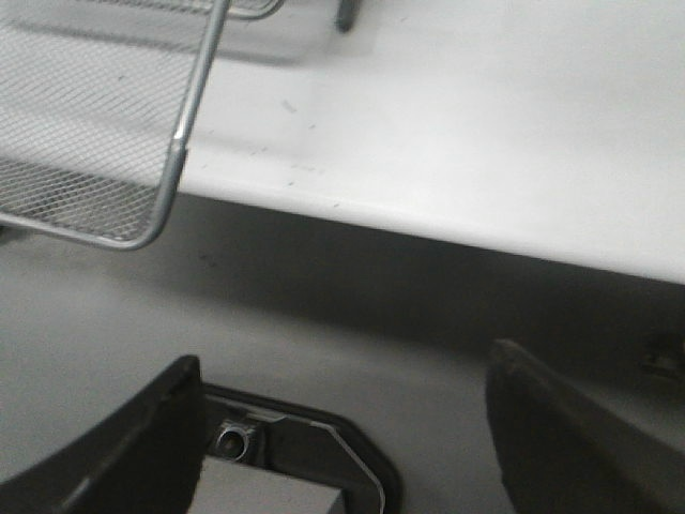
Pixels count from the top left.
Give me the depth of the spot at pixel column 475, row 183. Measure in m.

0.308 m.

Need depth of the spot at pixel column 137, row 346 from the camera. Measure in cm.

112.2 cm.

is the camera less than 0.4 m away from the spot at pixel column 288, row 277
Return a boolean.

False

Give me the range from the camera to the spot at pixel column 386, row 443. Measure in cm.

100.0 cm.

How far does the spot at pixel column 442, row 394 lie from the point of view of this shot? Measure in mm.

1003 mm.

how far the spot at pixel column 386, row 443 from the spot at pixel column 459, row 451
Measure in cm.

13.4 cm.

